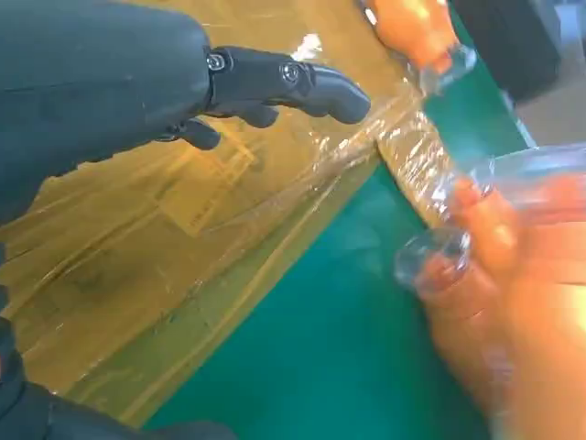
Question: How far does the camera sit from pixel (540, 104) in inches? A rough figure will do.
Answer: 27

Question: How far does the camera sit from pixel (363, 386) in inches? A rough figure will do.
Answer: 10

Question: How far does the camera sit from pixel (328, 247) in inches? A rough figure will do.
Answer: 11

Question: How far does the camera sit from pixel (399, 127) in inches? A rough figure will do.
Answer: 16

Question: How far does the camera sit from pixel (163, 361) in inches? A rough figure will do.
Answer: 7

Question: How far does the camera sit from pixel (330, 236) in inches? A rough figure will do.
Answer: 12

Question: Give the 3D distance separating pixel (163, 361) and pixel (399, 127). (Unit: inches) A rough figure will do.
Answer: 13

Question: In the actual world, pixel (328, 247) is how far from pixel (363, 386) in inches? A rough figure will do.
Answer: 4

